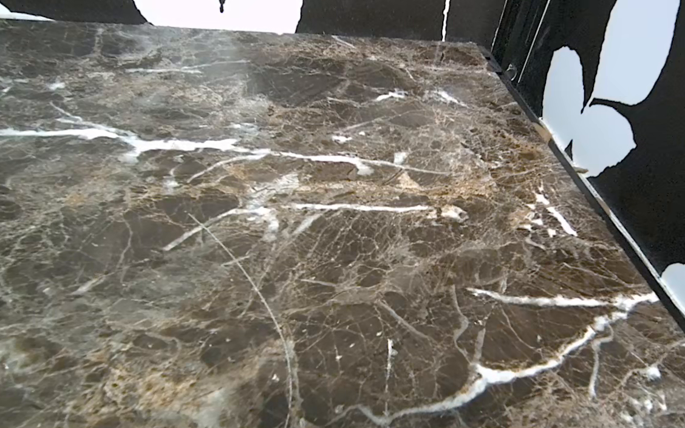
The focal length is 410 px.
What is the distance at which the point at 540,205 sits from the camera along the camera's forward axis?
0.264 m

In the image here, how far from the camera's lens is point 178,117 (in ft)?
0.971

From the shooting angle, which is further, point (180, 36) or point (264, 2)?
point (264, 2)

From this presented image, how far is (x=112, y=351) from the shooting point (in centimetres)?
18.3

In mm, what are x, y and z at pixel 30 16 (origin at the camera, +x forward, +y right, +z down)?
(402, -246, -144)

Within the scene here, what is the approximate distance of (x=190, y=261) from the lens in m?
0.217

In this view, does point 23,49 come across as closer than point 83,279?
No

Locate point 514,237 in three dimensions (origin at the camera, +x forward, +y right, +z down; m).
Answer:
(0.242, 0.107, 0.014)

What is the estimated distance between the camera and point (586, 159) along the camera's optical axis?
1.198 feet

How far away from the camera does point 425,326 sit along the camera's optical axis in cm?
19.6

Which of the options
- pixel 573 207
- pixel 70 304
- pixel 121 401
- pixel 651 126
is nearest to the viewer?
pixel 121 401

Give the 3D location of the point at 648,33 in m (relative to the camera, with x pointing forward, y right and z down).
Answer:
(0.303, 0.236, -0.130)

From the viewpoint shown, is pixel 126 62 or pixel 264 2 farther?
pixel 264 2

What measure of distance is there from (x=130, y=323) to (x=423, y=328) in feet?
0.433

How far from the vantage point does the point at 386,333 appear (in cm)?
19.3

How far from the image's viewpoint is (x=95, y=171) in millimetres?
256

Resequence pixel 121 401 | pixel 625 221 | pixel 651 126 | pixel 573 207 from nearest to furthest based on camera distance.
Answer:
pixel 121 401, pixel 573 207, pixel 651 126, pixel 625 221

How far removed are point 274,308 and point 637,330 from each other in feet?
0.642

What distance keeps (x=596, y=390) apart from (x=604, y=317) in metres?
0.045

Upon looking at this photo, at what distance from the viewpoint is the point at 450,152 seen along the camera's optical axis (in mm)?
296

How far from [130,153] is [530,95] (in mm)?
387

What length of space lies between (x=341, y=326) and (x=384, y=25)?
0.338 metres

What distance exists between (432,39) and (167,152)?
30.4 centimetres
